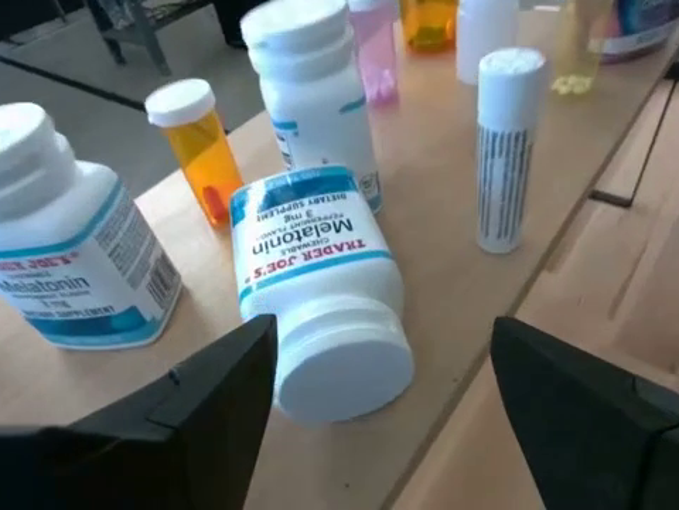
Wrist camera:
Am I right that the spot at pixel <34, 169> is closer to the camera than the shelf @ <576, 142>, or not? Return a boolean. True
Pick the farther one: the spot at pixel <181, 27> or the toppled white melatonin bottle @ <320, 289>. The spot at pixel <181, 27>
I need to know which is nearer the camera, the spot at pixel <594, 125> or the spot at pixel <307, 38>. The spot at pixel <307, 38>
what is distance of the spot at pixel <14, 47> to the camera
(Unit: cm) 374.5 cm
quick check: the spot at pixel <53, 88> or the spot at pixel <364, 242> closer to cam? The spot at pixel <364, 242>
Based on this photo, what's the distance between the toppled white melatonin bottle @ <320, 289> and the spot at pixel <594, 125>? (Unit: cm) 17.1 cm
